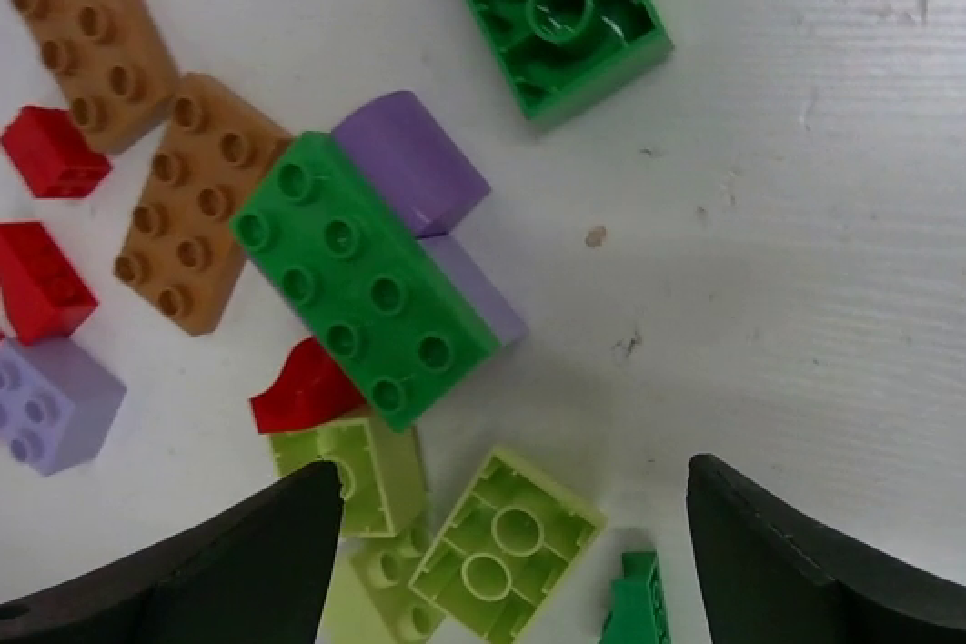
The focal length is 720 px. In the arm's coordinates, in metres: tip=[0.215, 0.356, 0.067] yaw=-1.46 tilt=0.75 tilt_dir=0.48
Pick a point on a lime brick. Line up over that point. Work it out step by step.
Lime brick: at (517, 530)
Spot straight below the gripper: (565, 428)
Error right in the picture ≈ -0.008 m
Error up in the picture ≈ -0.022 m
Picture right, in the arm's axes = (cos(yaw), sin(yaw)) = (cos(-1.46), sin(-1.46)) = (0.111, -0.994)
Picture up, in the arm's axes = (-sin(yaw), cos(yaw)) = (0.994, 0.111)
Move = error right × picture right + error up × picture up = -0.008 × (0.111, -0.994) + (-0.022) × (0.994, 0.111) = (-0.023, 0.006) m
Target = tip + move = (0.215, 0.356) + (-0.023, 0.006) = (0.192, 0.362) m
Length of the move = √((-0.023)² + 0.006²) = 0.024 m
Lined up already (within 0.02 m)? 0.024 ≥ 0.02, so no
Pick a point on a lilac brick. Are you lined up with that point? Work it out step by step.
Lilac brick: at (48, 401)
Spot straight below the gripper: (565, 428)
Error right in the picture ≈ -0.151 m
Error up in the picture ≈ 0.004 m
Picture right, in the arm's axes = (cos(yaw), sin(yaw)) = (cos(-1.46), sin(-1.46)) = (0.111, -0.994)
Picture up, in the arm's axes = (-sin(yaw), cos(yaw)) = (0.994, 0.111)
Move = error right × picture right + error up × picture up = -0.151 × (0.111, -0.994) + 0.004 × (0.994, 0.111) = (-0.013, 0.151) m
Target = tip + move = (0.215, 0.356) + (-0.013, 0.151) = (0.202, 0.507) m
Length of the move = √((-0.013)² + 0.151²) = 0.152 m
Lined up (within 0.02 m)? 0.152 ≥ 0.02, so no
